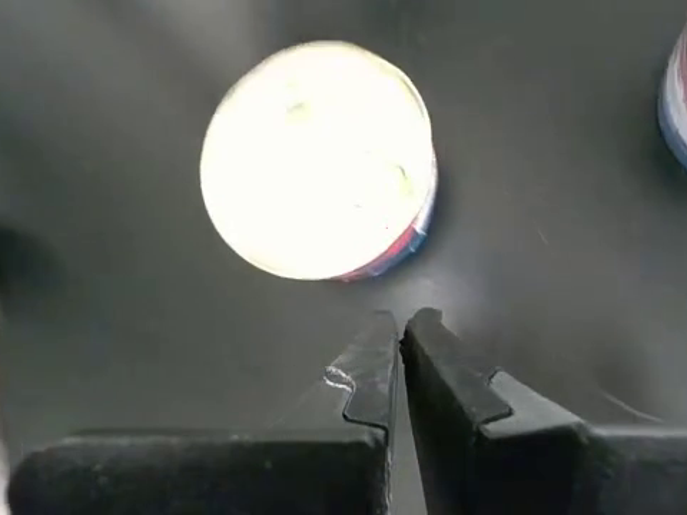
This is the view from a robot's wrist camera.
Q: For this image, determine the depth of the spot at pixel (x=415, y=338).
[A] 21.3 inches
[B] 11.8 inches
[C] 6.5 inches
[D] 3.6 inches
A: [D] 3.6 inches
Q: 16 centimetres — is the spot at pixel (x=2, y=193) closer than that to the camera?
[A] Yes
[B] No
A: [B] No
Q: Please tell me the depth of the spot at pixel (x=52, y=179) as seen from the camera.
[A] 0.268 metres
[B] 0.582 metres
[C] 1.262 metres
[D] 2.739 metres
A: [A] 0.268 metres
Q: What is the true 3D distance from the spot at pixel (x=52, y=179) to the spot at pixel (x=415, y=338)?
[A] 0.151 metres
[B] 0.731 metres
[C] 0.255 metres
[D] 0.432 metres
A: [C] 0.255 metres
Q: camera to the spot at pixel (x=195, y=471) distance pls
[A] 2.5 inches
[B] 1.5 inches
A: [B] 1.5 inches
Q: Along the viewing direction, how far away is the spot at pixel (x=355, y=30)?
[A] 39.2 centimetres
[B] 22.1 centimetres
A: [B] 22.1 centimetres
